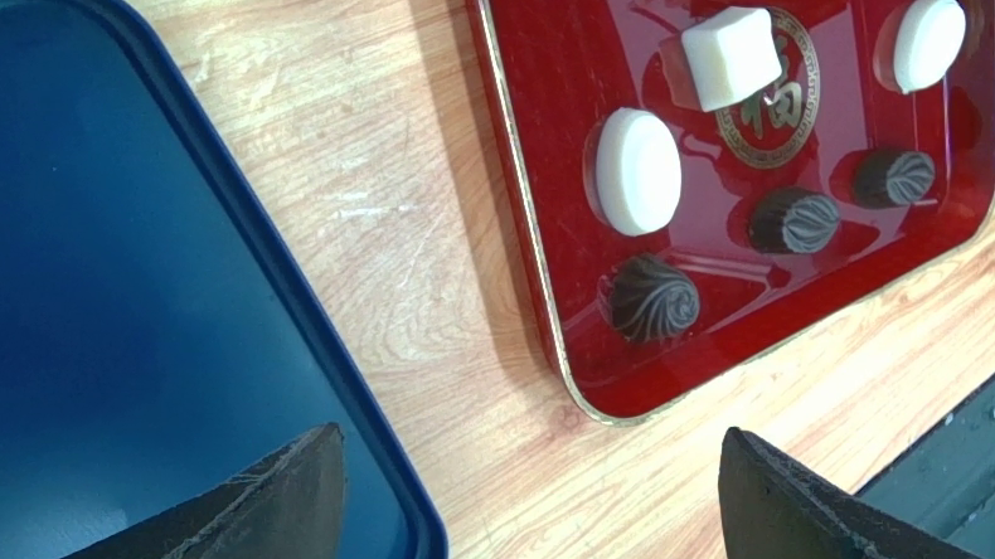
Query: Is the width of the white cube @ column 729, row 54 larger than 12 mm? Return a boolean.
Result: True
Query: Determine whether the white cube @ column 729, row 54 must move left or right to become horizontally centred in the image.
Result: Left.
